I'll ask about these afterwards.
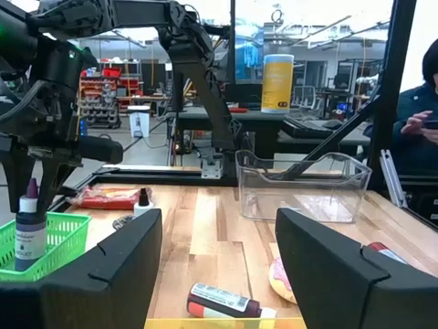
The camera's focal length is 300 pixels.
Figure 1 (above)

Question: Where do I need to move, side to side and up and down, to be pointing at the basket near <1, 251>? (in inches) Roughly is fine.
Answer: left by 11, down by 7

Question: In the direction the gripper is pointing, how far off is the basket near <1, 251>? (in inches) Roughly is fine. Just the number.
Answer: 9

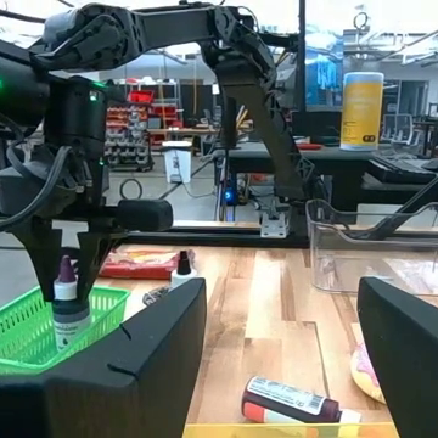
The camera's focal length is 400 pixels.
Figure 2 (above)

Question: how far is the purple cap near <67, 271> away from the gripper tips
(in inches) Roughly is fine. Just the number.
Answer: 13

